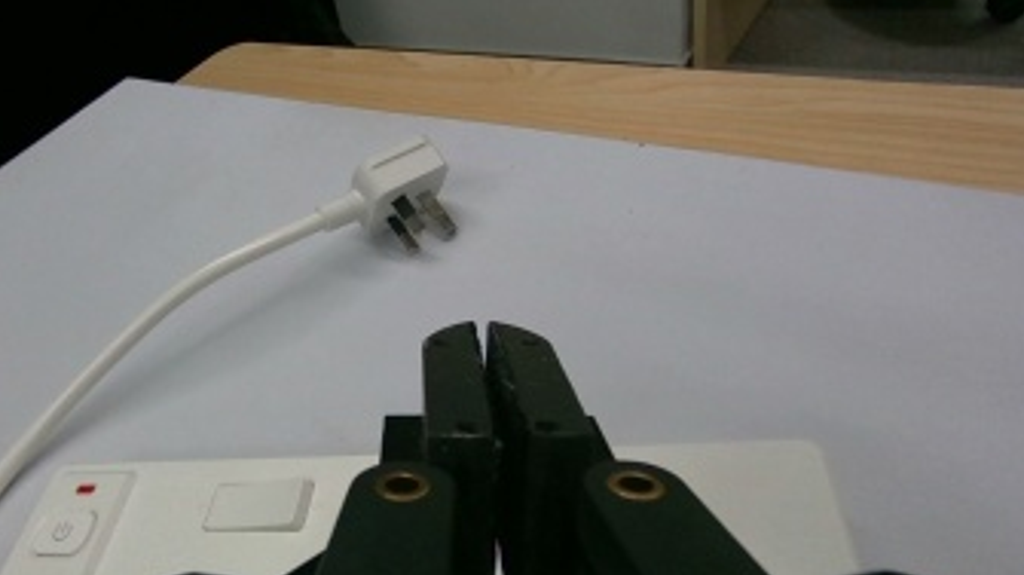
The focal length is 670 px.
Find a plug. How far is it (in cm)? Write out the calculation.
Pixel: (389, 200)
Edge pixels: (369, 161), (412, 253)
Apparent size = √((412 - 369)² + (253 - 161)²) = 102 px
Real size ≈ 3.9 cm
Distance from the camera = focal length · real size / apparent size = 670 · 3.9 / 102 = 25.6 cm
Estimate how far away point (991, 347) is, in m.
0.177
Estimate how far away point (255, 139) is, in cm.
37.8
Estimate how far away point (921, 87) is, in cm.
28.6
